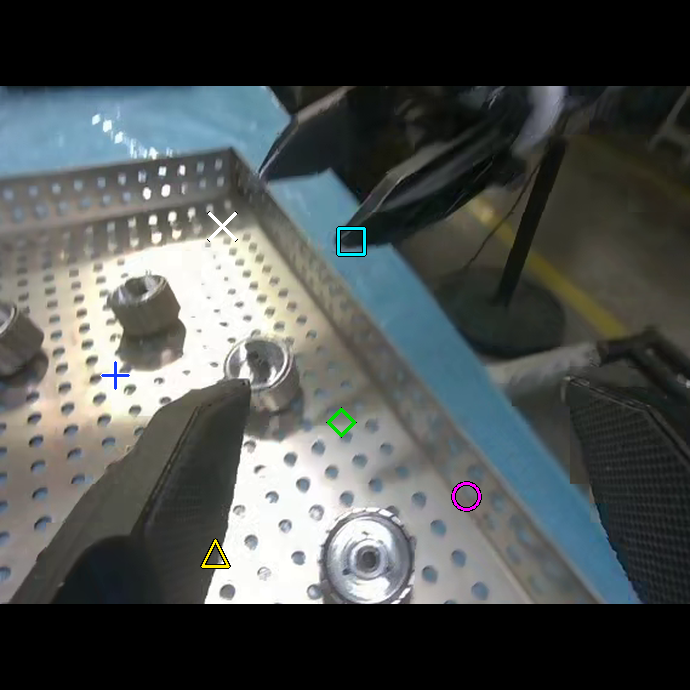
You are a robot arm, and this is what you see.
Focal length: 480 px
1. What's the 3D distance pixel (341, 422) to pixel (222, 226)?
Around 0.198 m
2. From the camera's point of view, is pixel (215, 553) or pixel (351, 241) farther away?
Pixel (351, 241)
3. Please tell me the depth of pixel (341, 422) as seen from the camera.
Around 0.237 m
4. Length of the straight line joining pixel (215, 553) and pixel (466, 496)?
Around 0.149 m
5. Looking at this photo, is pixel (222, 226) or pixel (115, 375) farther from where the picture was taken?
Pixel (222, 226)
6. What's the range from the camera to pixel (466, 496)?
Around 0.206 m
